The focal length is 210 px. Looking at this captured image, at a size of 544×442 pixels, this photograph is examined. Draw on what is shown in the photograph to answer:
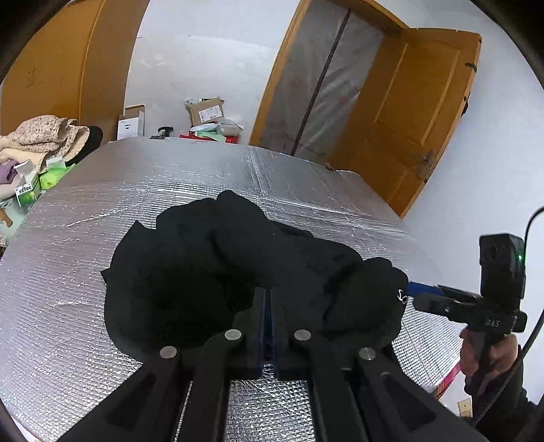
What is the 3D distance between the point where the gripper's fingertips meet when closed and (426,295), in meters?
0.159

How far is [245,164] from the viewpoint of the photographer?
1.688ft

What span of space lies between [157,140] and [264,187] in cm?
37.5

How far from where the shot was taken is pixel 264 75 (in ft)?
3.440

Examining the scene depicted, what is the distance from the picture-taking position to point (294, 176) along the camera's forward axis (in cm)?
54.5

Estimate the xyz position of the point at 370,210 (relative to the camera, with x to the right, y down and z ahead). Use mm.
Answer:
(287, -79, 547)

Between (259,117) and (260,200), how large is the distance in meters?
1.136

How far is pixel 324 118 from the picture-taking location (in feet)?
5.167

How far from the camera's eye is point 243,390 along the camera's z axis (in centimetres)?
15.9

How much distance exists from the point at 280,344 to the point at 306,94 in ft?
6.017

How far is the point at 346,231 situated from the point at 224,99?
1.225 metres

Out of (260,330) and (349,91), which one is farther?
(349,91)

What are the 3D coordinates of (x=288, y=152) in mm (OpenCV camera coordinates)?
(168, -782, 1772)

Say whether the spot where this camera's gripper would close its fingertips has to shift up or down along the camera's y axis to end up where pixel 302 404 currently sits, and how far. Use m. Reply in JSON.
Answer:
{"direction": "down", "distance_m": 0.130}

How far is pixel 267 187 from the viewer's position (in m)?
0.448

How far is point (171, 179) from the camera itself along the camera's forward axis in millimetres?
370

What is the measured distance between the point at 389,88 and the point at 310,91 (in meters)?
0.656

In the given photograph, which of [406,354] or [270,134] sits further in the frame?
[270,134]

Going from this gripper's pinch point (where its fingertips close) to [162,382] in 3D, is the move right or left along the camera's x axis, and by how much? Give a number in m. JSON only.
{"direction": "left", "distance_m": 0.034}

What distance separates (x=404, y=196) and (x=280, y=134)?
1130mm

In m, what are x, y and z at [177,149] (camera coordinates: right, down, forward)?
(-0.247, -0.237, 0.482)

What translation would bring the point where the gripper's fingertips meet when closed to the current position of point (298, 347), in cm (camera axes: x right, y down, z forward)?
(1.1, 0.6, -6.0)

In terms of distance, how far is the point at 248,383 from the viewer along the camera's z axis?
166mm

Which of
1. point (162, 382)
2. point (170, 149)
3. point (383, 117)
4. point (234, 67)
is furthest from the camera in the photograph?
point (383, 117)

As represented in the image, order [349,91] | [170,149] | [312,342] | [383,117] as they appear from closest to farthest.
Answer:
[312,342] < [170,149] < [383,117] < [349,91]

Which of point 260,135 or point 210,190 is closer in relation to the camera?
point 210,190

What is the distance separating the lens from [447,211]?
801mm
